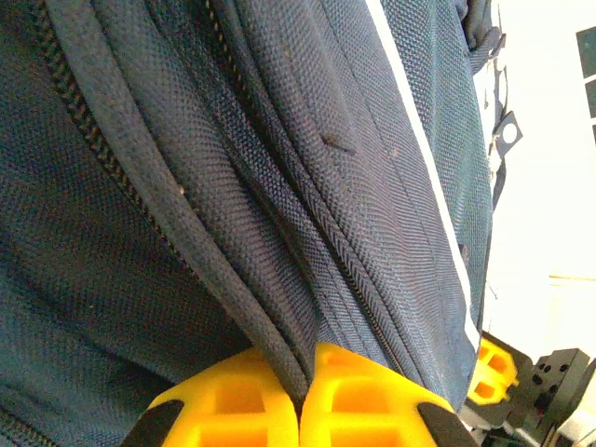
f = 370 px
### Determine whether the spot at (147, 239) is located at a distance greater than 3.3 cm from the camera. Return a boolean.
True

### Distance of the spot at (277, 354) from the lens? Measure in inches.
Approximately 2.7 in.

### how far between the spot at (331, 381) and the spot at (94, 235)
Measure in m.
Approximately 0.054 m.

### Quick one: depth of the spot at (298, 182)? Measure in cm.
Approximately 6.9 cm.

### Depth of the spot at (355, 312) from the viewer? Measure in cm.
Approximately 8.4 cm.

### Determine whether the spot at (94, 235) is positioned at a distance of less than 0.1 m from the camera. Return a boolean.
True

